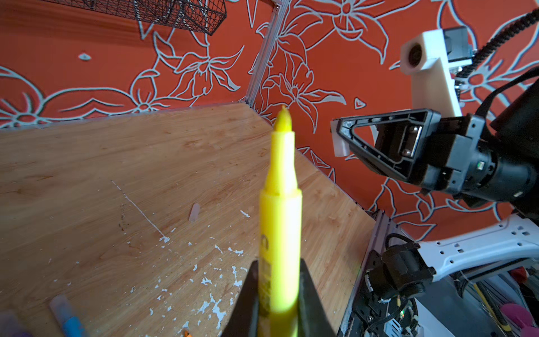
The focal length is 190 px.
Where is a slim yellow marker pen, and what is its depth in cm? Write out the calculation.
Position in the image: (281, 193)
Edges: (260, 221), (300, 222)
Apparent size = √((300 − 260)² + (222 − 221)²) = 40 px
Physical size ≈ 1.4 cm
Depth = focal length × physical size ÷ apparent size = 190 × 1.4 ÷ 40 = 6.7 cm
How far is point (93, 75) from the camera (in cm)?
45.3
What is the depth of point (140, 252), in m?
0.332
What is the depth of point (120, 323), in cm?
26.8
